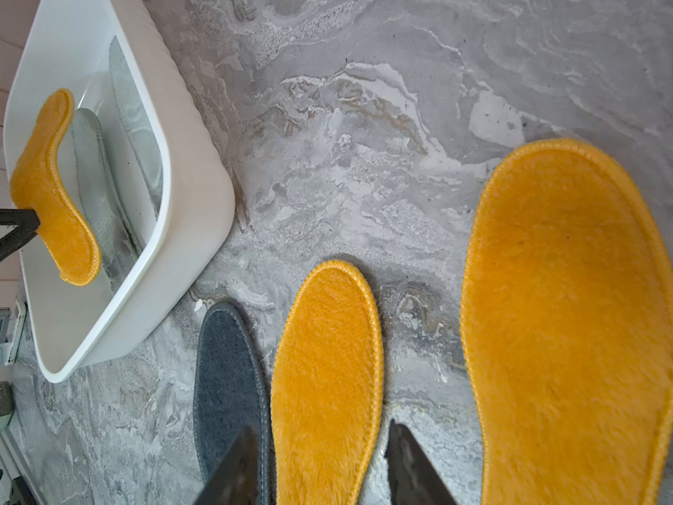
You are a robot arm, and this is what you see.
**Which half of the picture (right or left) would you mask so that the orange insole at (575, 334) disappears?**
right

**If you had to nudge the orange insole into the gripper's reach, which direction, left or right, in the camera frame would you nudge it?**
left

